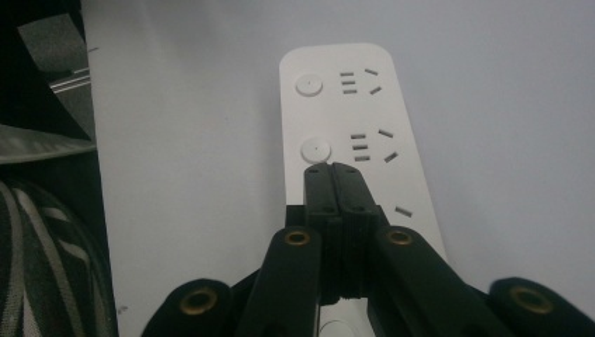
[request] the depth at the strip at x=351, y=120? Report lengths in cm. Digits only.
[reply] 16.2
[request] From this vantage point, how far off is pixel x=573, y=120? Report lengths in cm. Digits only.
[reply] 19.6
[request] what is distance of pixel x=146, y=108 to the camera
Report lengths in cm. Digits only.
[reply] 21.0
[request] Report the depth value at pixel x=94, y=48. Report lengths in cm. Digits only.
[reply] 23.9
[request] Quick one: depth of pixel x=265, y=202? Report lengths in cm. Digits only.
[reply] 17.7
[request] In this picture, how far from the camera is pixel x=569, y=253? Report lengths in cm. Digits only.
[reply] 15.9
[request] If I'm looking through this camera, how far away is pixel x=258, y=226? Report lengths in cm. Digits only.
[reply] 17.1
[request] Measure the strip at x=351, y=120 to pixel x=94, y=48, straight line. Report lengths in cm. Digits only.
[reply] 21.5
